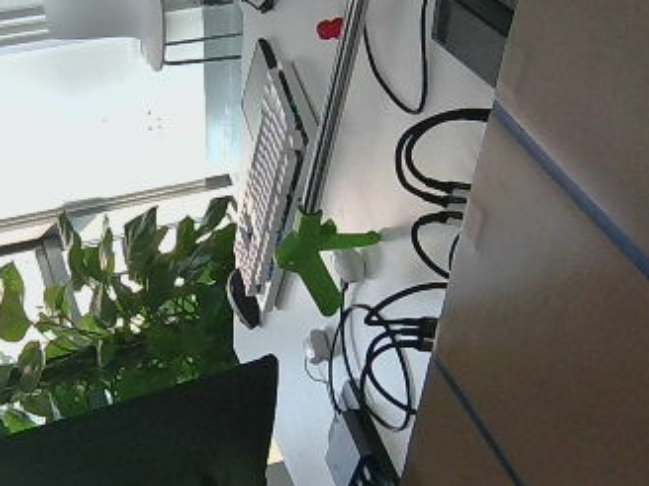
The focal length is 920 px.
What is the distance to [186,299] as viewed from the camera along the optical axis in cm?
303.4

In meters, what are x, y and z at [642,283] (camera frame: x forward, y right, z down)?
(0.501, 0.166, 0.021)

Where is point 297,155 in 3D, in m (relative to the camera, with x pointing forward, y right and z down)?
(1.102, -0.032, -0.105)

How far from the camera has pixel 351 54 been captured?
2.653 feet

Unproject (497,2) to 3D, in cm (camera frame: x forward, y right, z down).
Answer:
(68.9, 12.5, -17.5)

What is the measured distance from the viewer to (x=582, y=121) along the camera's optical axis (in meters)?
0.518

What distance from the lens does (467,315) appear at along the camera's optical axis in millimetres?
688

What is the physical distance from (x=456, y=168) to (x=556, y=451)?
10.86 inches

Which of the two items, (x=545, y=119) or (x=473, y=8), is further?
(x=473, y=8)

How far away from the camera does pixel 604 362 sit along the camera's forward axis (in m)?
0.547

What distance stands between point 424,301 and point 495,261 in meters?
0.260

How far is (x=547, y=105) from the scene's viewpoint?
54.5 cm

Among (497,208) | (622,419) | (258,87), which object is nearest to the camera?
(622,419)

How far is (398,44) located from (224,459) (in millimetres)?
502

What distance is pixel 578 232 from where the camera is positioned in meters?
0.543

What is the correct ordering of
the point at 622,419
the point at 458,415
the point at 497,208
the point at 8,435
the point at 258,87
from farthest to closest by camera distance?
the point at 258,87 > the point at 8,435 > the point at 458,415 > the point at 497,208 > the point at 622,419

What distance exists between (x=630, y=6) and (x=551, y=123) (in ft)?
0.306

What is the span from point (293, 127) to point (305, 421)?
50.8cm

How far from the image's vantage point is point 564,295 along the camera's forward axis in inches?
22.37

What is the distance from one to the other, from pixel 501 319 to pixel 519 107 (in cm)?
15.3

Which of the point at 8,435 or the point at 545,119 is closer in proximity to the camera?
the point at 545,119

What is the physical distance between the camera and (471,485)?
0.739 m
